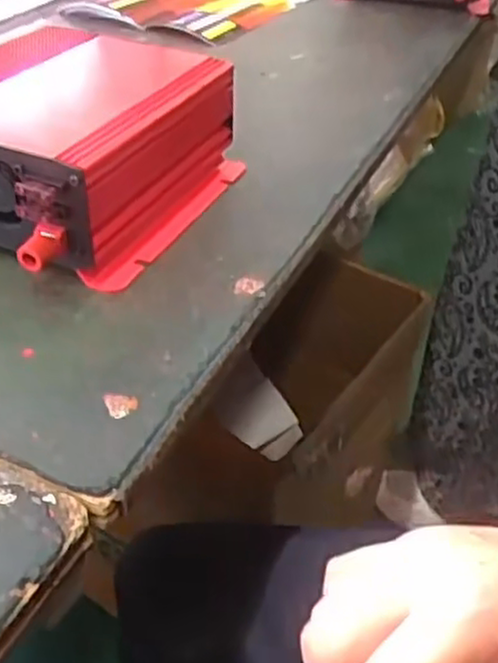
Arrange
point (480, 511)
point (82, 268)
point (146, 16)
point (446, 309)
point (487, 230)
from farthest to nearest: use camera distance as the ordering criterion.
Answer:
point (480, 511), point (446, 309), point (487, 230), point (146, 16), point (82, 268)

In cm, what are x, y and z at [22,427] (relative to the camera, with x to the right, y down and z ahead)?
(-9.1, 3.8, 29.0)

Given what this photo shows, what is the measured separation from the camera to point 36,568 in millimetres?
242

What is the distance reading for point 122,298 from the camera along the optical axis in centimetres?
36.1

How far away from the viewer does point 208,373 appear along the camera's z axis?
0.33 meters

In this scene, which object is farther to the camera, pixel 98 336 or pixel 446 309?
pixel 446 309

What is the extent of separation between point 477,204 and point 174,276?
53.1 centimetres

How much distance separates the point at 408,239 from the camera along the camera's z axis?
168.7 centimetres

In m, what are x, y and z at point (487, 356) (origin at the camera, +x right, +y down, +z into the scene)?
(0.285, 0.030, 0.906)

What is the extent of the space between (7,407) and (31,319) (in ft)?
0.20

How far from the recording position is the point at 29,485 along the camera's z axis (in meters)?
0.27

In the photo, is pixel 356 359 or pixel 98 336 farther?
pixel 356 359

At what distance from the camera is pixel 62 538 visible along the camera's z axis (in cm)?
25.2

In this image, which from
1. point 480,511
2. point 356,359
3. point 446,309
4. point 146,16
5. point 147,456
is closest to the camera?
point 147,456

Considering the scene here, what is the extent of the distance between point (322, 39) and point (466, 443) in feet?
1.88

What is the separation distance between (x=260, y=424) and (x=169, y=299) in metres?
0.68

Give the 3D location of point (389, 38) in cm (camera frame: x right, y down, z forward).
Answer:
(13.4, -27.9, 71.5)

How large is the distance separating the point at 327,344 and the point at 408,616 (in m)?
0.75

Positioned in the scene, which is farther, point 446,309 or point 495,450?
point 495,450

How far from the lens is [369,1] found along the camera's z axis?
78.0cm

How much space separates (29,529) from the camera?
0.25 meters

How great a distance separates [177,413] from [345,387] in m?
0.73

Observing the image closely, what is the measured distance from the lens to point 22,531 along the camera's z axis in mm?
252
